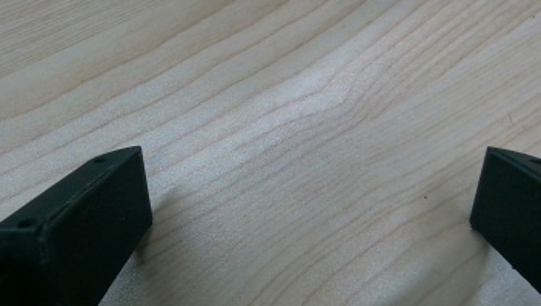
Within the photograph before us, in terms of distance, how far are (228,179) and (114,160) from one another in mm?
63

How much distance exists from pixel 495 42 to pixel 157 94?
0.180 meters

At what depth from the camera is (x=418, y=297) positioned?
128 mm

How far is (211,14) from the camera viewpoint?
184 mm

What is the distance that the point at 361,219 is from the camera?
140 mm

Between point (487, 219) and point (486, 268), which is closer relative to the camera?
point (487, 219)

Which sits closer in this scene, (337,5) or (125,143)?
(125,143)

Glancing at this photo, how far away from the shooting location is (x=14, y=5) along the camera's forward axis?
0.188m

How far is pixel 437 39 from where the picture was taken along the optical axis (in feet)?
0.580

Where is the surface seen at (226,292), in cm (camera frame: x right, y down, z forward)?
(-1.7, 5.5, 13.0)

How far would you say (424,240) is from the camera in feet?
0.446

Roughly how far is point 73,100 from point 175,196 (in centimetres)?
7.2

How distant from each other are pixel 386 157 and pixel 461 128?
4.1 centimetres

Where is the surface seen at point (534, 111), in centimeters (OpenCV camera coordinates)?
(12.9, -2.0, 15.8)

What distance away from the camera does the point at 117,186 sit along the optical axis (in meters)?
0.085

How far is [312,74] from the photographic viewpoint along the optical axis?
0.552 feet

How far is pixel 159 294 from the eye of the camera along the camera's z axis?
0.426ft

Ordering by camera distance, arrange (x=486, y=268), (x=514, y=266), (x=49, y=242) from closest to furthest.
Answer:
(x=49, y=242) < (x=514, y=266) < (x=486, y=268)

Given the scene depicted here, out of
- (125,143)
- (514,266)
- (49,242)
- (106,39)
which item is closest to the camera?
(49,242)

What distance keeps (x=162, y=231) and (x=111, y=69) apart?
0.087 metres

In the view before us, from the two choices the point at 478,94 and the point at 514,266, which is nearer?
the point at 514,266

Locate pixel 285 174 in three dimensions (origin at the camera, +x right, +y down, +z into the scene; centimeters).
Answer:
(0.7, 1.0, 14.8)

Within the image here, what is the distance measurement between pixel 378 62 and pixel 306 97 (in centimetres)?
4.4
